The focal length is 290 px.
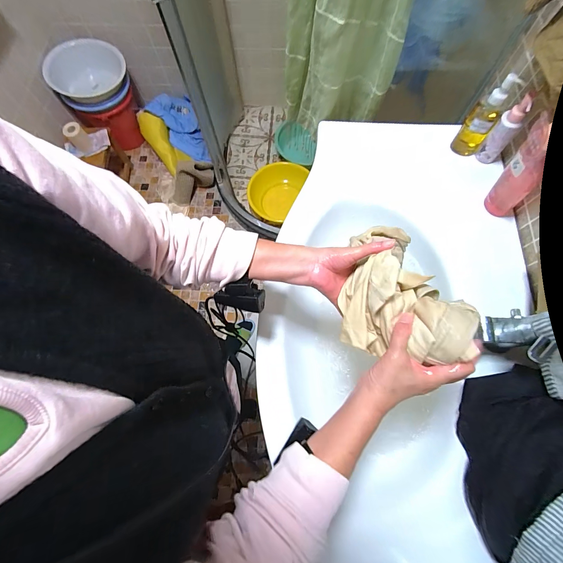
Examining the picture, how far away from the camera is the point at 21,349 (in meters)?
0.155

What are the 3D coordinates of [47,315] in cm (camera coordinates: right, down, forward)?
(-14.5, 2.1, 18.0)

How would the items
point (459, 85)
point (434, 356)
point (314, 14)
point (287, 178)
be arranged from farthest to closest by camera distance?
point (287, 178) → point (459, 85) → point (314, 14) → point (434, 356)

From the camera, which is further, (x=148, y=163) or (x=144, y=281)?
(x=148, y=163)

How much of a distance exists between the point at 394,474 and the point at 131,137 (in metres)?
2.141

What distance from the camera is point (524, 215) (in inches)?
23.40

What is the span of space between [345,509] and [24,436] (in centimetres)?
57.0

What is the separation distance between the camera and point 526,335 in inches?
17.98

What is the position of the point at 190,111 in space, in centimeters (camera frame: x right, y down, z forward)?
(-59.5, -111.2, 190.5)

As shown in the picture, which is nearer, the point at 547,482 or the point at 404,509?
the point at 547,482

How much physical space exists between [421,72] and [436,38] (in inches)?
4.71

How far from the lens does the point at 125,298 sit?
24.8 centimetres

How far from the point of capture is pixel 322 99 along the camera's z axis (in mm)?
693

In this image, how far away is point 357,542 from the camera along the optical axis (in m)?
0.482

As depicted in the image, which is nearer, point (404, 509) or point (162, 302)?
point (162, 302)

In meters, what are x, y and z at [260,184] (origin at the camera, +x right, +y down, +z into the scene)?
(-0.126, -0.578, 1.722)

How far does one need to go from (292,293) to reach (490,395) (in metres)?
0.378

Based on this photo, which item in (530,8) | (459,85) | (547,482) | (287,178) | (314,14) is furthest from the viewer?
(287,178)

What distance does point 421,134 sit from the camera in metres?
0.708

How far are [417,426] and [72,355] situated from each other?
0.615 metres

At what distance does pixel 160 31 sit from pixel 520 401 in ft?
7.564

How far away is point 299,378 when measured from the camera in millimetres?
569

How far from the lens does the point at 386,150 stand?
2.453ft
